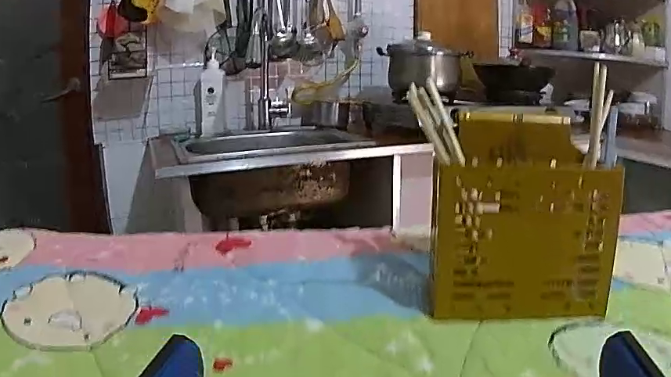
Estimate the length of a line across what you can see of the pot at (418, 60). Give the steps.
True span ≈ 22.8 cm
Opposite edges: (388, 66), (459, 66)
Span in the image = 459 − 388 = 71 px
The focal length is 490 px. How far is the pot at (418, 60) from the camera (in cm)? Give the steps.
Depth = focal length × true span ÷ span in the image = 490 × 22.8 ÷ 71 = 157.4 cm
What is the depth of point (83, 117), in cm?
131.7
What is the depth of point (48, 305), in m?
0.341
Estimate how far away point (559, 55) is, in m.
1.974
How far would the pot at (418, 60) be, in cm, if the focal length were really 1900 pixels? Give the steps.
Depth = focal length × true span ÷ span in the image = 1900 × 22.8 ÷ 71 = 610.1 cm
